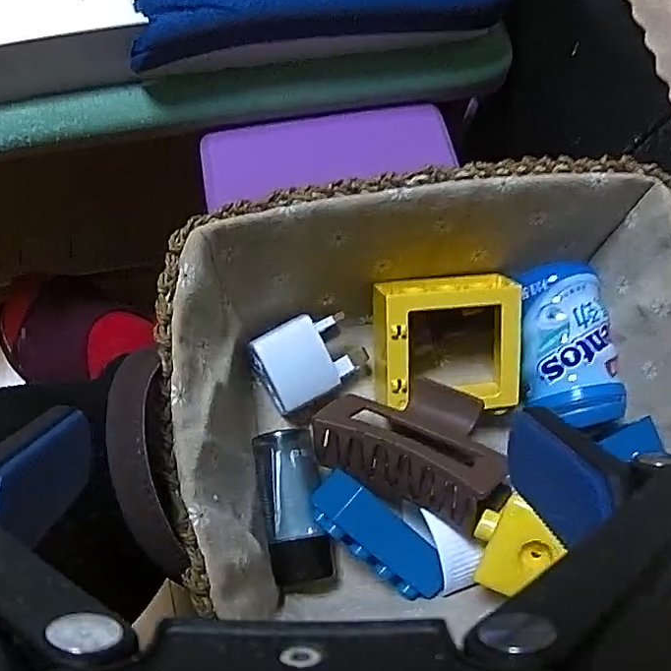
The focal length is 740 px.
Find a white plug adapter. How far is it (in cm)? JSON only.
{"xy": [298, 368], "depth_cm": 30.5}
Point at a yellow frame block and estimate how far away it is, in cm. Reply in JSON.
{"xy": [446, 338], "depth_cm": 32.7}
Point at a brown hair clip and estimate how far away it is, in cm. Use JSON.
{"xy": [411, 457], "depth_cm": 26.6}
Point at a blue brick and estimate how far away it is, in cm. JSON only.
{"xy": [377, 525], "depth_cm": 26.7}
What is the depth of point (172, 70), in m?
0.381
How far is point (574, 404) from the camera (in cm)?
29.1
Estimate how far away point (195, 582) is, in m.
0.218
